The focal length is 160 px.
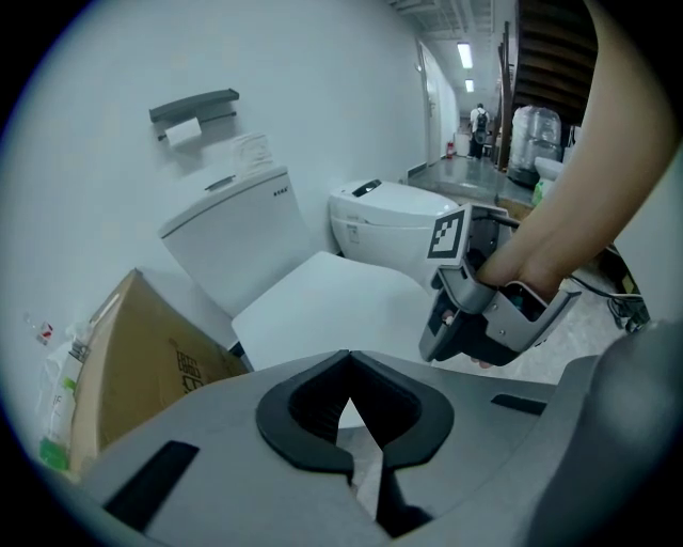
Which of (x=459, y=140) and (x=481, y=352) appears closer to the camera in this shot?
(x=481, y=352)

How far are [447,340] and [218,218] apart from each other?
47.3 centimetres

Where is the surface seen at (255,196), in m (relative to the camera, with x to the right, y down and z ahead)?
(-0.224, -0.191, 0.350)

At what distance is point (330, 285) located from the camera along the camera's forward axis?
1.401 ft

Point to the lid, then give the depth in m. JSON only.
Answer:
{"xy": [321, 300], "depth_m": 0.396}

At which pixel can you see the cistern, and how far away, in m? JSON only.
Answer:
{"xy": [229, 230], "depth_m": 0.331}

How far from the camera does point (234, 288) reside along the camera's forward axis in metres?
0.383

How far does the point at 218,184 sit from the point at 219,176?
0.779 ft

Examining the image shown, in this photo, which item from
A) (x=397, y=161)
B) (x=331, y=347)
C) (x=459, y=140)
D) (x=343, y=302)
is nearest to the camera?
(x=331, y=347)

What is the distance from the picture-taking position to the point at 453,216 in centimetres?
15.1

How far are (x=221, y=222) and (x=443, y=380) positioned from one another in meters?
0.447

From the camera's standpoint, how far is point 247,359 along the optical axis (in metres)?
0.727

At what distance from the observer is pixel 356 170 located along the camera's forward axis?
995 millimetres

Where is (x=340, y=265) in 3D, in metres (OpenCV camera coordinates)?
(-0.014, -0.022, 0.479)

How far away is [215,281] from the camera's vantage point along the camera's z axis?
339 millimetres

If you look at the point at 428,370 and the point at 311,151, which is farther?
the point at 311,151

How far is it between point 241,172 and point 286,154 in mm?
393

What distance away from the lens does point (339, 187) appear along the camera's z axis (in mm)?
828

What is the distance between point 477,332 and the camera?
5.72 inches
